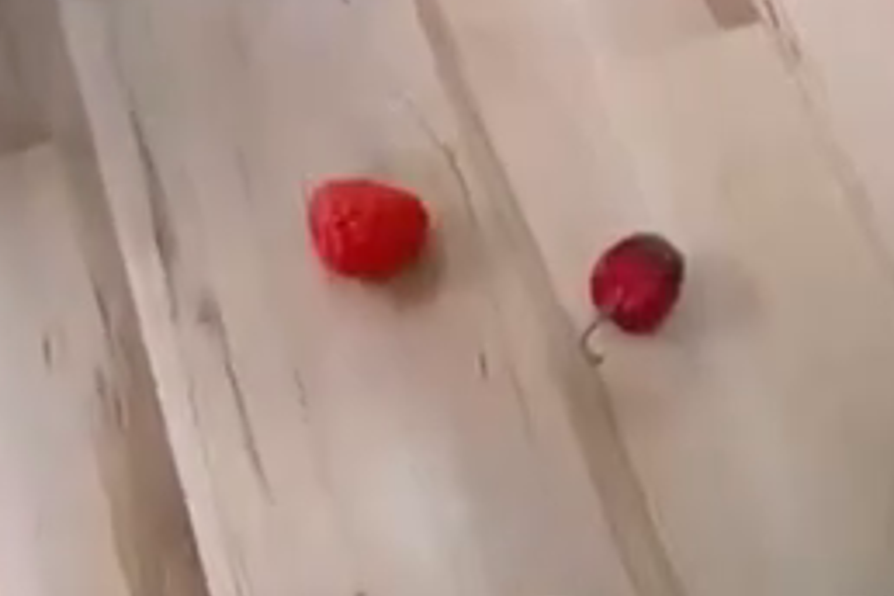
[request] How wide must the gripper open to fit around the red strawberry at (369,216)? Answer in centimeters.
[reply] 2.7
